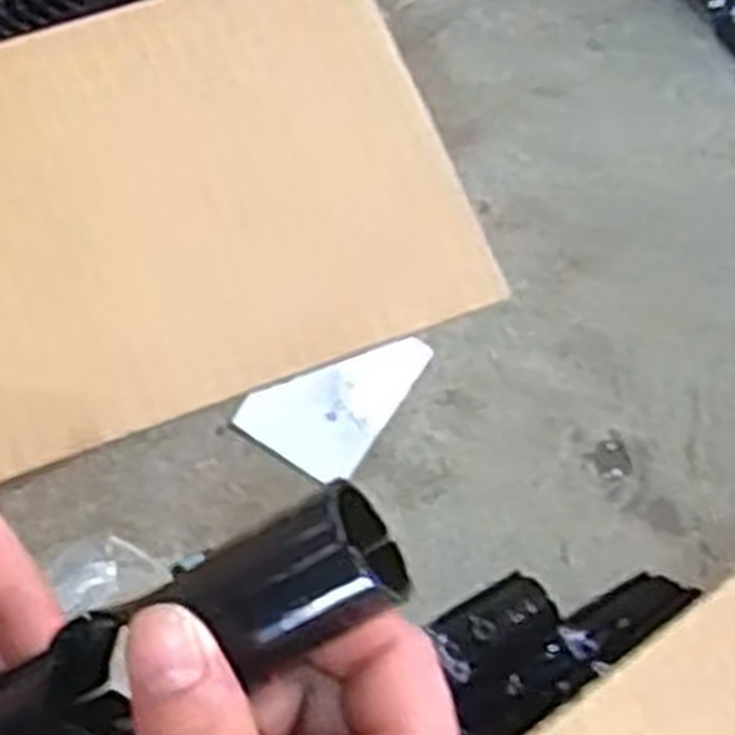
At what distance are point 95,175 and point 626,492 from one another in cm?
37.4

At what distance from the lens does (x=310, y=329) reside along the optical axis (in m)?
0.364

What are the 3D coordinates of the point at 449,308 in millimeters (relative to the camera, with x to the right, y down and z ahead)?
(25, -18, 375)

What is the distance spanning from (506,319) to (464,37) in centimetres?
18.6

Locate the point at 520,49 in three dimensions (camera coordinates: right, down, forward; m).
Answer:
(0.090, -0.190, 0.744)

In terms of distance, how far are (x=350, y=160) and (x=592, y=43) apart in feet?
1.350

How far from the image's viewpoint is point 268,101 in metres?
0.379

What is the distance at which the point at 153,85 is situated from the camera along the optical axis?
37.2cm

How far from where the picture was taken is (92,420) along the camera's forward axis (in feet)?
1.122

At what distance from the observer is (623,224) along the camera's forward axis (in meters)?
0.712

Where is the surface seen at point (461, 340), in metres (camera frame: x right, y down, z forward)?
(0.051, -0.014, 0.666)

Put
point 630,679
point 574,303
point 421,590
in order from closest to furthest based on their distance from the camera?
point 630,679 < point 421,590 < point 574,303

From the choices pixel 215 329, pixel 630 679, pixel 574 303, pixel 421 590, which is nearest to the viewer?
pixel 215 329

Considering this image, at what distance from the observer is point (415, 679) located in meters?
0.263

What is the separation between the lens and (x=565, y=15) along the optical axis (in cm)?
75.7

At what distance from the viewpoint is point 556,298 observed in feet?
2.269

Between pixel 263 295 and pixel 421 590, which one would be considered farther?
pixel 421 590

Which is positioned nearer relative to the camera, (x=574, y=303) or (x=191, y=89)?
(x=191, y=89)

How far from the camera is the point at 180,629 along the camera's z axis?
0.235 metres

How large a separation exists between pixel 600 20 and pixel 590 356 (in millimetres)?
220

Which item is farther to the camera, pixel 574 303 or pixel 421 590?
pixel 574 303

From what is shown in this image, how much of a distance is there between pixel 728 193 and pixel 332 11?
39.0cm

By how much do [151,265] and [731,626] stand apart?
0.753 feet
